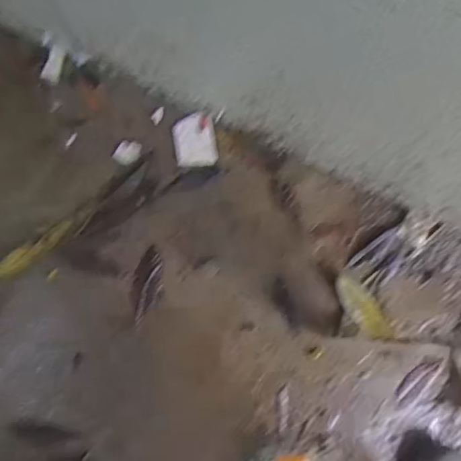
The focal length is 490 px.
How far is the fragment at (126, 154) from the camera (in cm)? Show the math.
Edge pixels: (112, 153), (141, 153)
Real size ≈ 4.3 cm
Apparent size = 141 - 112 = 29 px
Depth = focal length · real size / apparent size = 490 · 4.3 / 29 = 72.7 cm
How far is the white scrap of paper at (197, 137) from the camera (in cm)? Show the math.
Edge pixels: (195, 112), (195, 167)
Real size ≈ 8.1 cm
Apparent size = 167 - 112 = 55 px
Depth = focal length · real size / apparent size = 490 · 8.1 / 55 = 72.2 cm
